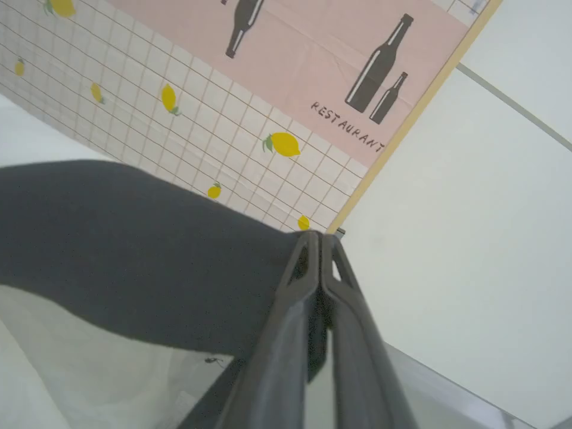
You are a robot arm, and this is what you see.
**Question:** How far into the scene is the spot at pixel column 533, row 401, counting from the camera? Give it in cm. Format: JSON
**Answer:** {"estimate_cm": 93.2}

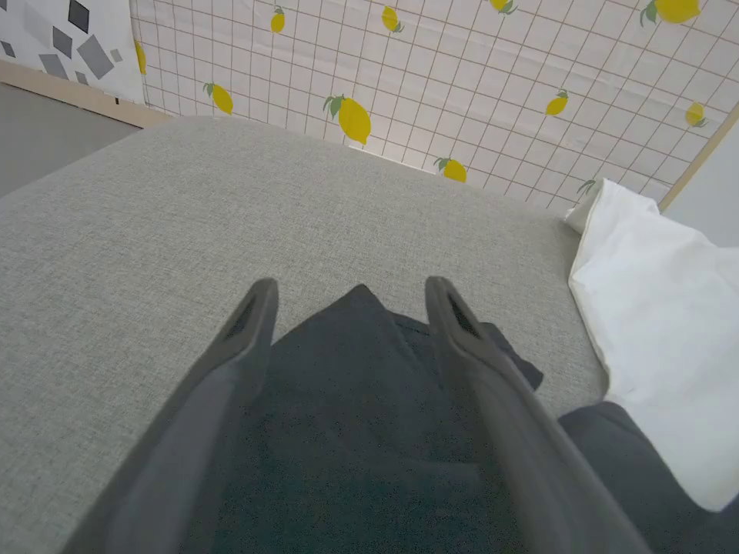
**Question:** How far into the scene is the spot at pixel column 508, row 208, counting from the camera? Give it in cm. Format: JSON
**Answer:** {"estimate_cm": 35.5}

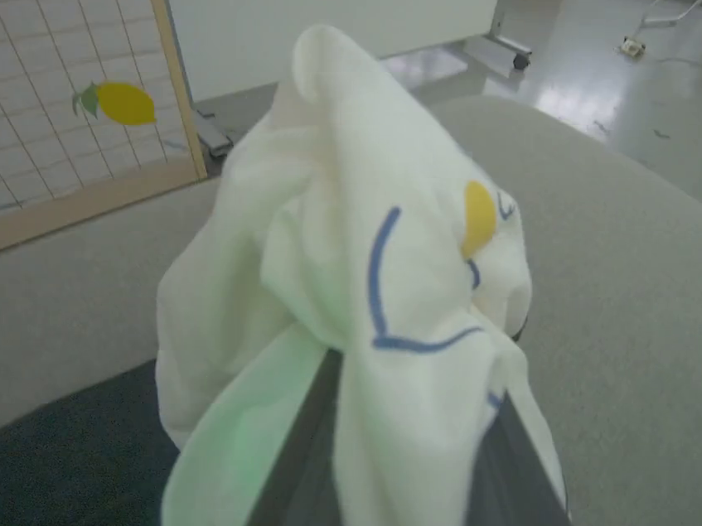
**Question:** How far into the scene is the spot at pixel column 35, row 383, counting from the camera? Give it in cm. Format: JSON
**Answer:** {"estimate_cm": 22.2}

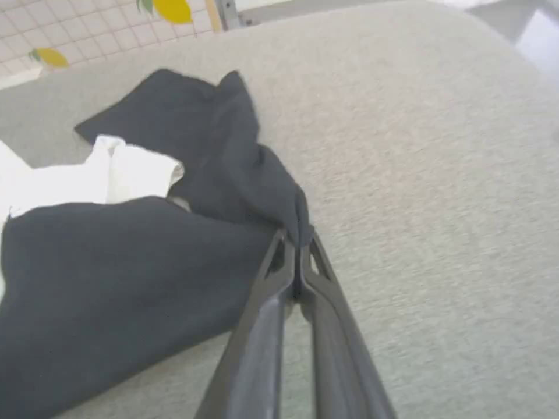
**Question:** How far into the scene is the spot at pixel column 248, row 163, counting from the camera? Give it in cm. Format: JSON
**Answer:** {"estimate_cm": 19.0}

